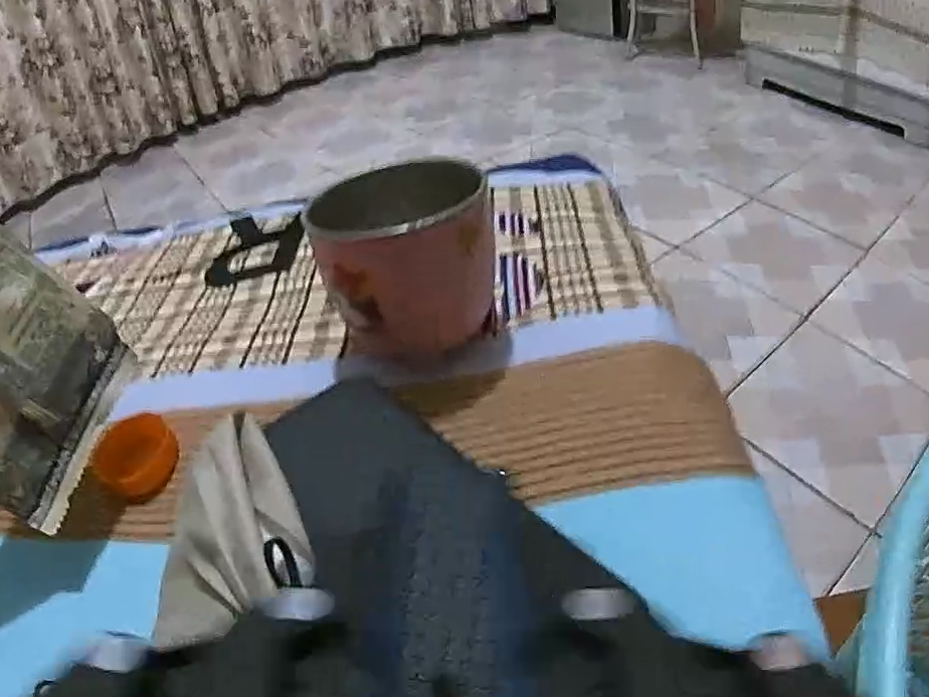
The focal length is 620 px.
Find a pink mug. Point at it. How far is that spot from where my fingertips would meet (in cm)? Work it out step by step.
Where the fingertips would meet: pixel (448, 494), depth ≈ 12.9 cm
Pink mug: pixel (403, 242), depth ≈ 22.4 cm
Ahead = object depth - fingertip depth = 22.4 - 12.9 = 9.5 cm
Right of the fingertips ≈ -1.5 cm
Down from the fingertips ≈ -6.6 cm
Distance = √(ahead² + right² + down²) = √(9.5² + (-1.5)² + (-6.6)²) = 11.7 cm
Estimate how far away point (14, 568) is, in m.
0.203
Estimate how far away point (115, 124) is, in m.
2.010
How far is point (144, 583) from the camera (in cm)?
19.6
